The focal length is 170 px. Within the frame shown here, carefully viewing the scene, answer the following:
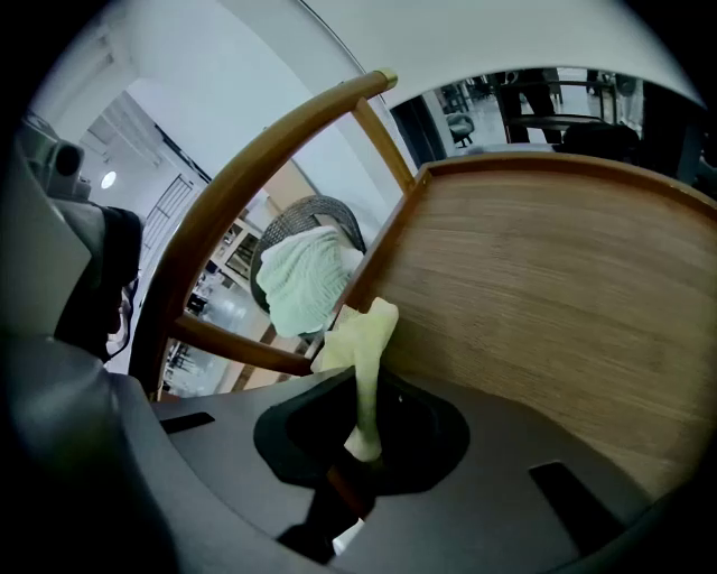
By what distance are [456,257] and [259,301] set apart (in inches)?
28.12

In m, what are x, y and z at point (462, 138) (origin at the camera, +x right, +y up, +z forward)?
(0.645, 0.976, 0.826)

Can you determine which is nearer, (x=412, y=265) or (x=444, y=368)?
(x=444, y=368)

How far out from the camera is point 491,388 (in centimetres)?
6.6

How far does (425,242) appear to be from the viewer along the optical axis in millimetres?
137

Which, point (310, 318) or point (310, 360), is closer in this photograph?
point (310, 360)

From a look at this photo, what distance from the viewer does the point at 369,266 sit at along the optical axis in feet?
0.478

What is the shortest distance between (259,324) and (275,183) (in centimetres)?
110.9

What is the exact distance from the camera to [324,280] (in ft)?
1.491

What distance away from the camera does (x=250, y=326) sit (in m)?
1.331

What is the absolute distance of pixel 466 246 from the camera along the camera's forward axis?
0.370ft

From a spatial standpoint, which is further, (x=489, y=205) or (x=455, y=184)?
(x=455, y=184)

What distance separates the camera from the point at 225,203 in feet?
0.244

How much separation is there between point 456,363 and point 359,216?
0.712 metres

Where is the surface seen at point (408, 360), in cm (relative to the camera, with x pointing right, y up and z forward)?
(2.7, -4.8, 10.0)

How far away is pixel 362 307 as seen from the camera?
0.141 metres

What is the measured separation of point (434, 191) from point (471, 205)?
51mm
